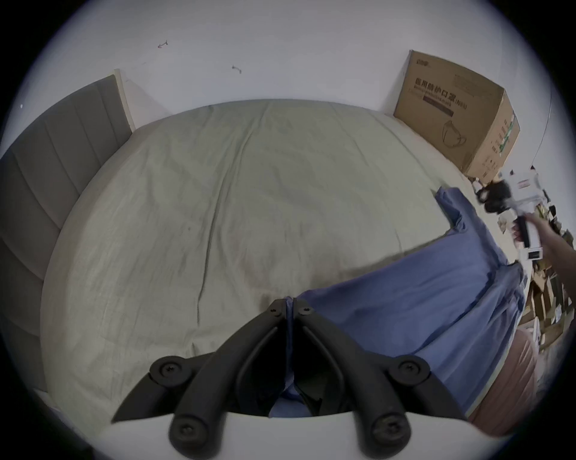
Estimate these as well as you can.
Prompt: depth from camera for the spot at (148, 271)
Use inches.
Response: 6.6 inches

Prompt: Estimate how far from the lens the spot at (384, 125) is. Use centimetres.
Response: 56.8 centimetres

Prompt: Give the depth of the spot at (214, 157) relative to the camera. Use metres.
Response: 0.313 metres

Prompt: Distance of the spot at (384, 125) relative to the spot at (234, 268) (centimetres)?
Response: 79.2 centimetres

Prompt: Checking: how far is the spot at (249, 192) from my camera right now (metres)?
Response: 0.254 metres

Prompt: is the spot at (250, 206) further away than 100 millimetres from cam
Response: yep

